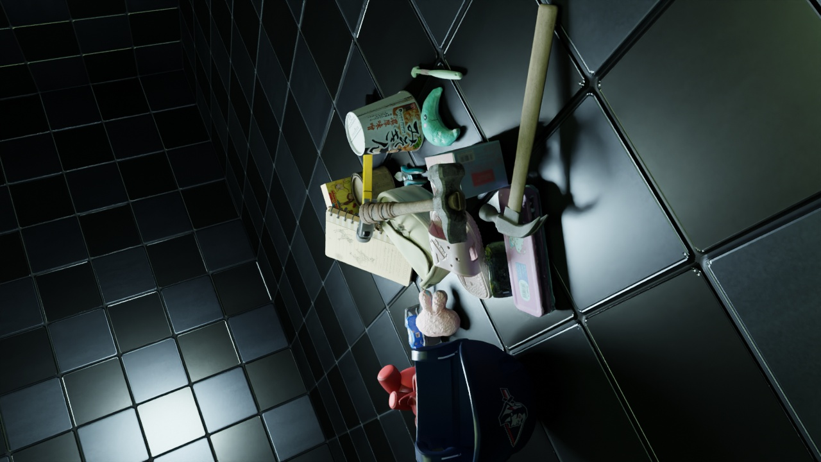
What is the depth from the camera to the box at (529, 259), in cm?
93.5
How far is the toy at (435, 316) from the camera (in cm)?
126.0
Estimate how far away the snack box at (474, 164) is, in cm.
96.9
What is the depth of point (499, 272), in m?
0.990
